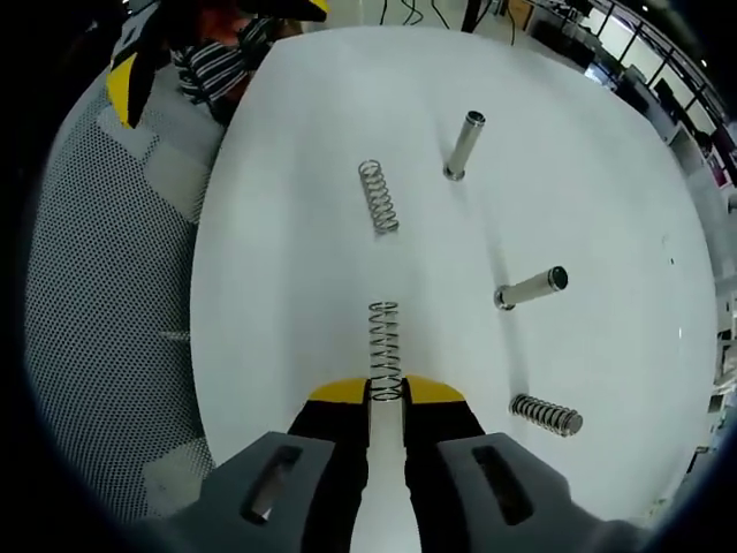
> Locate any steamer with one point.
not found
> closer one? point column 278, row 156 / point column 334, row 402
point column 334, row 402
> From where this photo was taken, how far away is the spring at column 382, row 334?
140 millimeters
